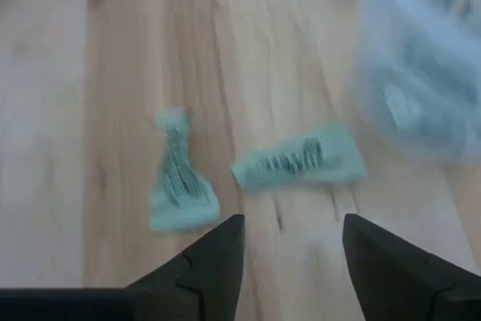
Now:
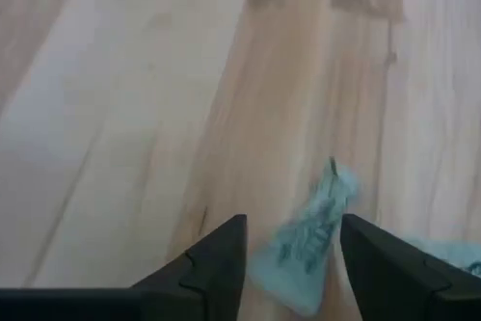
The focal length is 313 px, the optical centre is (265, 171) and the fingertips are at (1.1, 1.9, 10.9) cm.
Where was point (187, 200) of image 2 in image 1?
[87, 178]
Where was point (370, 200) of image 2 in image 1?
[225, 131]
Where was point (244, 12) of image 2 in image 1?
[88, 13]
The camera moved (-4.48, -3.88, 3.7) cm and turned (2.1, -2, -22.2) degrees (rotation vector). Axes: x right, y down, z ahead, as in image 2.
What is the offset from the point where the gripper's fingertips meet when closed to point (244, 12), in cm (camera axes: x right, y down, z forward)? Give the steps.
Same point in image 1: (88, 13)
Lens distortion: small
Corrected for the turn = (88, 13) rotated by (-2.1, 2, 22.2) degrees = (173, -22)
Disparity in x = 173 - 244 = -71 px
Pixels from centre = 173 - 265 = -92 px
Depth = (focal length * move right - pixels from centre * move ahead) / disparity = (313 * (-4.48) - (-92) * 3.7) / (-71) = (-1402.24 - (-340.4)) / (-71) = -1061.84 / (-71) = 15.0 cm
Right of the camera = (x - centre x) * depth / focal length = (244 - 265) * 15.0 / 313 = -1.0 cm
Down from the camera = (y - centre y) * depth / focal length = (12 - 171) * 15.0 / 313 = -7.6 cm
Offset = (right, down, depth) - fingertips = (-1.0, -7.6, 15.0) - (1.1, 1.9, 10.9) = (-2.1, -9.5, 4.1) cm
Between the fingers? no
